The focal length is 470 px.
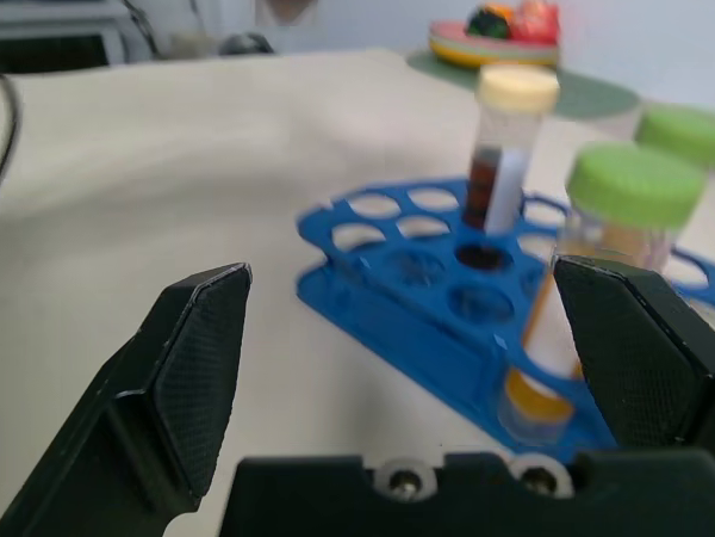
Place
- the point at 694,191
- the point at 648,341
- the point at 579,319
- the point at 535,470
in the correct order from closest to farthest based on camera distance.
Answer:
the point at 535,470, the point at 648,341, the point at 579,319, the point at 694,191

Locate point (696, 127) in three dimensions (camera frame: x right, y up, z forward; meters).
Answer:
(0.114, 0.048, 0.157)

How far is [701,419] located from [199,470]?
0.071m

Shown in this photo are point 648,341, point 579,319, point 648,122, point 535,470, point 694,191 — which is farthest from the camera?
point 648,122

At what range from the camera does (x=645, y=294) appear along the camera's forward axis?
0.074 meters

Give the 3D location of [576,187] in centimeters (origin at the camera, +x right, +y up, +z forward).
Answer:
(6.2, 2.3, 13.3)

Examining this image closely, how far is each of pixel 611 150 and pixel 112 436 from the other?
14.0cm

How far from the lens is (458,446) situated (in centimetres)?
18.9

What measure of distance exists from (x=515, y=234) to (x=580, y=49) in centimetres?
57.0

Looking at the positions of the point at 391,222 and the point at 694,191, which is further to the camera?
the point at 391,222

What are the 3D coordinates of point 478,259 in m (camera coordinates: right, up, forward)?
(0.057, 0.004, 0.222)

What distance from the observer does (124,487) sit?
0.060 meters

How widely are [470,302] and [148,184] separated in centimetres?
26.3

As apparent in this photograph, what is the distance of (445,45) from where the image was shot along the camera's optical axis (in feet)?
2.146

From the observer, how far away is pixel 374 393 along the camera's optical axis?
20.9 centimetres

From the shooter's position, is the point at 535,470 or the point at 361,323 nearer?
the point at 535,470

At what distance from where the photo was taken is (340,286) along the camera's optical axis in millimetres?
236

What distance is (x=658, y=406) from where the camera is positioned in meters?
0.068

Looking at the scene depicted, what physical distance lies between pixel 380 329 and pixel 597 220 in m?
0.112

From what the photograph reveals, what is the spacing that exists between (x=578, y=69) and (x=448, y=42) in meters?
0.196

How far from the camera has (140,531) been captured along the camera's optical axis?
0.206ft

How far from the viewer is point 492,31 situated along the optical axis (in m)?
0.661

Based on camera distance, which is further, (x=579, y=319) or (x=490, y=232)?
(x=490, y=232)
